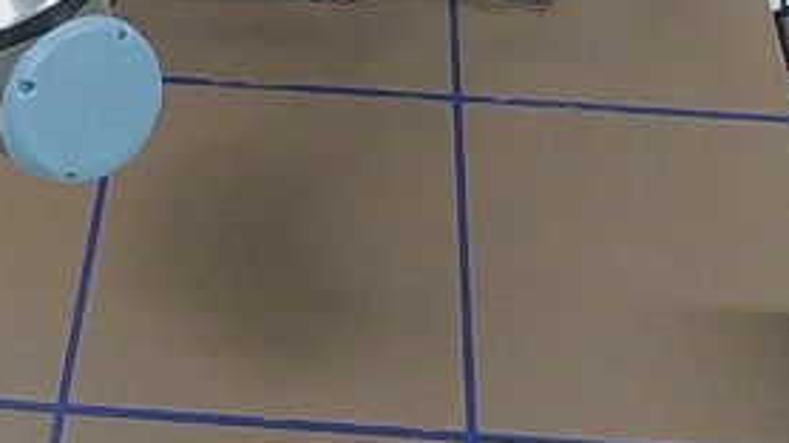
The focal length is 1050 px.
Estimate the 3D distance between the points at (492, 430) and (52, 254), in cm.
48.4
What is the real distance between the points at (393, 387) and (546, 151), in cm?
33.8
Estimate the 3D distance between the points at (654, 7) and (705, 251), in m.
0.347
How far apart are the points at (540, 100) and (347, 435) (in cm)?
46.8
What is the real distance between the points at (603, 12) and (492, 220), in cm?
34.4
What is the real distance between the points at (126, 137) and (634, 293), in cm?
63.0
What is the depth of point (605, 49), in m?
1.288
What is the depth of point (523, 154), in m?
1.194
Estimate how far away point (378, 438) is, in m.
1.003
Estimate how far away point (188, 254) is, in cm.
112.0
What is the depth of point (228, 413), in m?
1.019
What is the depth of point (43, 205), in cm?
115.3
